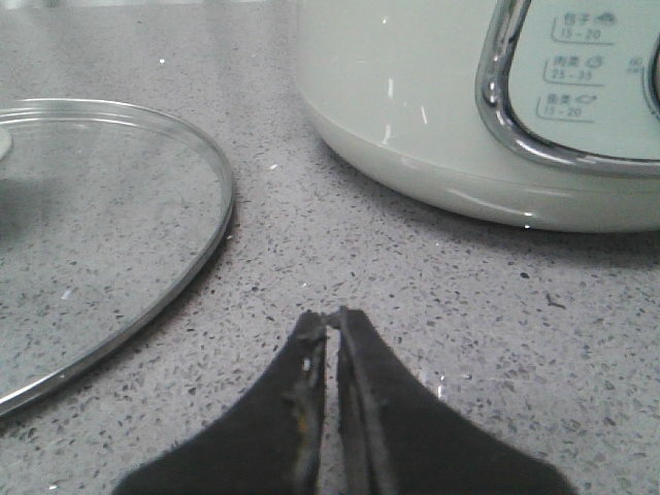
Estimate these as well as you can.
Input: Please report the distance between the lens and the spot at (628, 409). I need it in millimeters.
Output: 153
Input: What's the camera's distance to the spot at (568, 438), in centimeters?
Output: 14.5
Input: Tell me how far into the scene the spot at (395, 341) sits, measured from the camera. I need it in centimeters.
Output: 17.5
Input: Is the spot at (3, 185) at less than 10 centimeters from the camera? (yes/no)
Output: No
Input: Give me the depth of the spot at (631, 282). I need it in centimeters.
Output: 19.9
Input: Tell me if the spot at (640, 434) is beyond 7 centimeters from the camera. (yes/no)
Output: Yes
